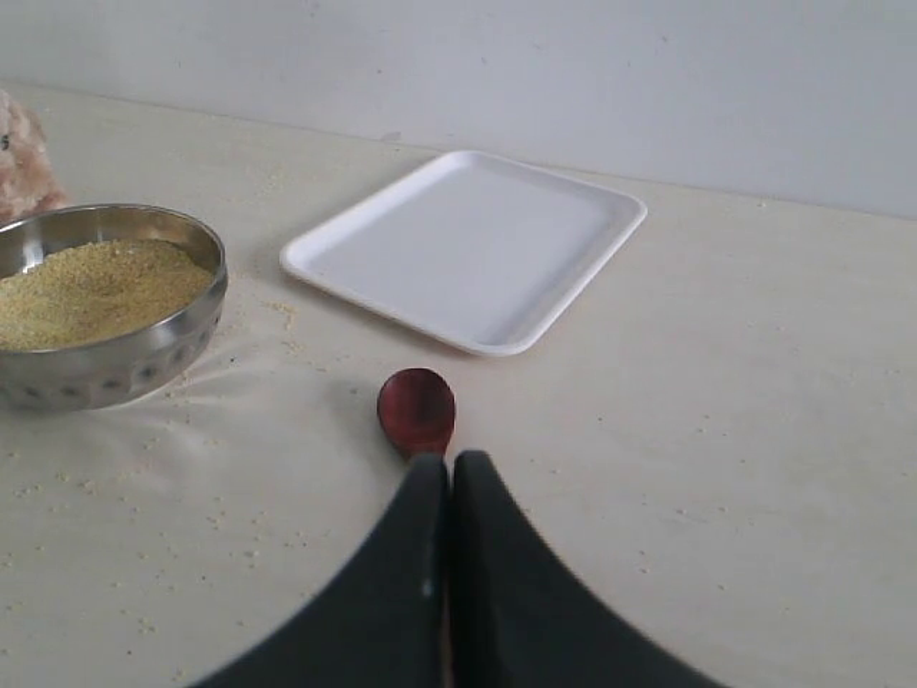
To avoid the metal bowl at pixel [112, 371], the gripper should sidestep right.
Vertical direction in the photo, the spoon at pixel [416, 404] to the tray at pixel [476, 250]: up.
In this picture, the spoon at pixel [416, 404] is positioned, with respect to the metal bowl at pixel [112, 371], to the right.
